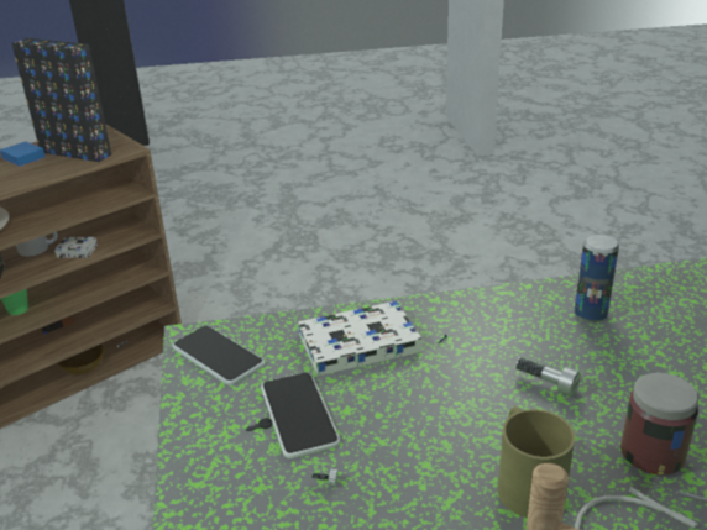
Looking at this photo, would you say the phone at <299, 415> is nearer to the camera than the surface at <286, 337>?
yes
What's the range from the camera to the box at <359, 337> in metres? Tell me briefly.
The camera is 1.166 m from the box at <359, 337>.
Camera distance of the surface at <198, 500> in metres? Tell me briefly.
Roughly 0.939 m.
What depth would a depth sensor at the camera report for the surface at <283, 413> in metres? Tell me briefly.
The camera is 1.055 m from the surface at <283, 413>.
